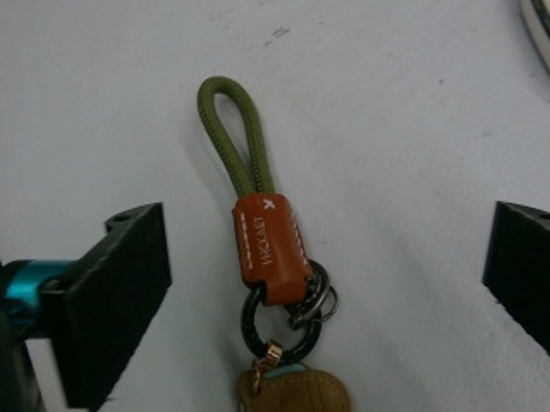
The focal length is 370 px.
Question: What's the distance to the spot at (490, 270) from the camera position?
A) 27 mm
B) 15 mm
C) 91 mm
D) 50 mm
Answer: C

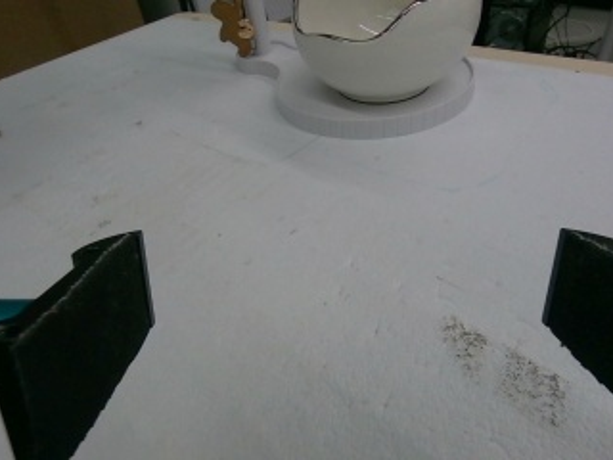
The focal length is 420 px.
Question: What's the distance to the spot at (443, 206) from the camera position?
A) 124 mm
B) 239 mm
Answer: B

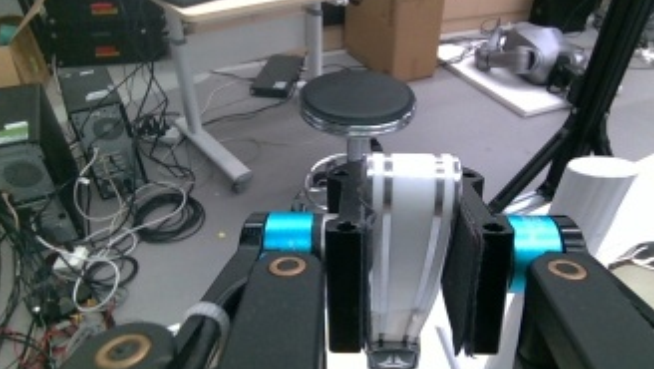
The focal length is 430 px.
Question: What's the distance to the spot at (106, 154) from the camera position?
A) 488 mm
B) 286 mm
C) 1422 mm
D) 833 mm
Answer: C

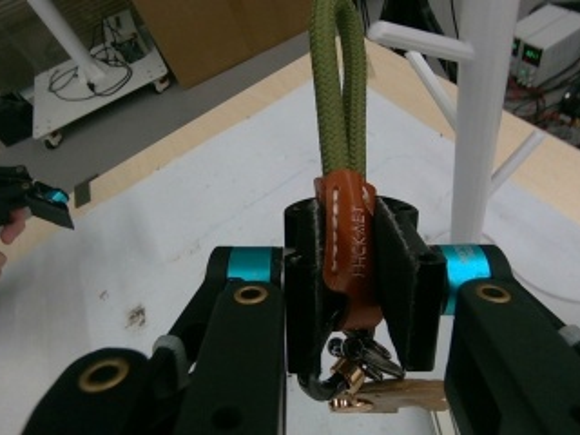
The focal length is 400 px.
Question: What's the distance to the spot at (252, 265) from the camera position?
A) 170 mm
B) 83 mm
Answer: B

